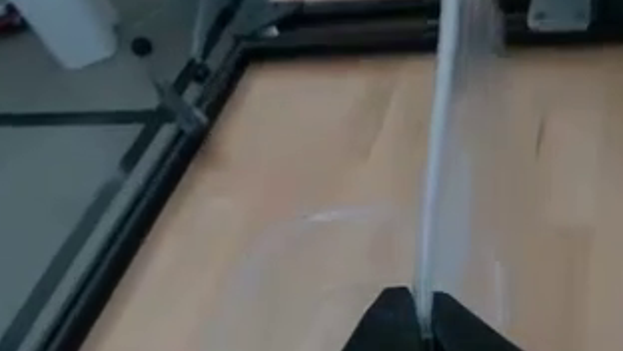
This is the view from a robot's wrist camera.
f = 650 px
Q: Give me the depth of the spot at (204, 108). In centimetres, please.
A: ~61.1 cm.
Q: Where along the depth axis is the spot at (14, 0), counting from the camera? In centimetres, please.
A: ~232.5 cm.
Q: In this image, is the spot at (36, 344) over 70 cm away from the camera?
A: No.
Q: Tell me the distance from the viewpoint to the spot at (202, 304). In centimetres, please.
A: ~46.5 cm.
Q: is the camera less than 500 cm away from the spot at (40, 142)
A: Yes.
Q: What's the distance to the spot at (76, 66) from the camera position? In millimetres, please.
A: ~2532 mm.
